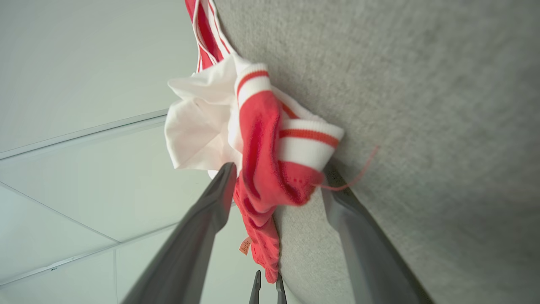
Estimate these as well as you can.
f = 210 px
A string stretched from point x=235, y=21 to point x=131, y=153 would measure 773 millimeters.
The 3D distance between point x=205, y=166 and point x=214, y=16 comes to 99 millimeters.
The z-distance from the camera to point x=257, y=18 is 91 millimeters.
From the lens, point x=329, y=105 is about 74 millimeters away.
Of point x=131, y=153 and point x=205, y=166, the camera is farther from point x=131, y=153.
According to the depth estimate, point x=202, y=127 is 131 millimeters from the camera.
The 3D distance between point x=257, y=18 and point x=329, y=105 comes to 52 millimeters.
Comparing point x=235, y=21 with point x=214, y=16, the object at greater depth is point x=214, y=16.
